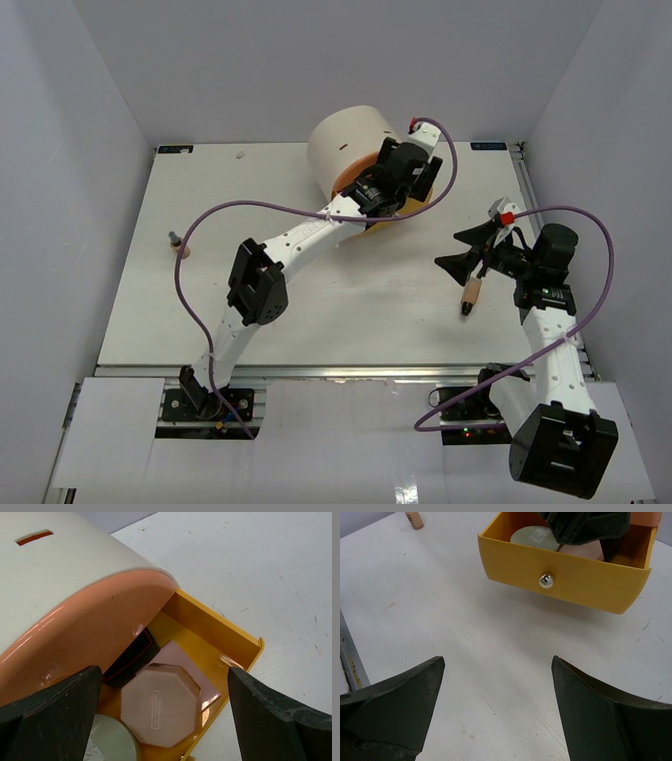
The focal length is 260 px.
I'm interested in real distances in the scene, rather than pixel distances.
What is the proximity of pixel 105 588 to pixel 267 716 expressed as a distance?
4.21 inches

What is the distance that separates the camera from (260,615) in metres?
0.37

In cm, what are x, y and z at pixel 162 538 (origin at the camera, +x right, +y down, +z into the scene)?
(-0.5, -16.4, 43.9)

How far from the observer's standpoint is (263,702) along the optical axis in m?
0.09

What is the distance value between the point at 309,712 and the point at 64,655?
0.405 ft

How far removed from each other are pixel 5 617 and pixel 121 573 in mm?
66

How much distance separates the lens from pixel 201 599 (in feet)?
1.29

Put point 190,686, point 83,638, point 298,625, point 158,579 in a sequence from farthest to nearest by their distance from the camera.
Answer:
point 298,625
point 190,686
point 158,579
point 83,638

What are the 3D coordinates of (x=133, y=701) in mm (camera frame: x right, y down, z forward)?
(-27, 55, 217)

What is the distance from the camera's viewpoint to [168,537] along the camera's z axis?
0.44 metres

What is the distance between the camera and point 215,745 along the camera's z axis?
12.76 inches

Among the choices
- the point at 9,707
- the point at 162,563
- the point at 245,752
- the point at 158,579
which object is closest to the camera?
the point at 9,707

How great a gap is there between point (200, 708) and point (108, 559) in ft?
0.48

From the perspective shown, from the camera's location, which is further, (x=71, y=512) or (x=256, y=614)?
(x=256, y=614)

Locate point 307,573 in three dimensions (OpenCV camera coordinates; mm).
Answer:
(209, -93, 378)

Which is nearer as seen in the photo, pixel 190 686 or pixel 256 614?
pixel 190 686

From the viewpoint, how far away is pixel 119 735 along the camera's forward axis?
208 mm

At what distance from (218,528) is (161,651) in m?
0.27

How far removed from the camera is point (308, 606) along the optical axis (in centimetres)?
36.3

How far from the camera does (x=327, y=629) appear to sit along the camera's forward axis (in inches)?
13.70

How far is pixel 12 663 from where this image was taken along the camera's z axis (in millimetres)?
124

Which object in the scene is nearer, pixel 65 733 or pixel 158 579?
pixel 65 733

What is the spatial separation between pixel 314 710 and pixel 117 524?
447 millimetres
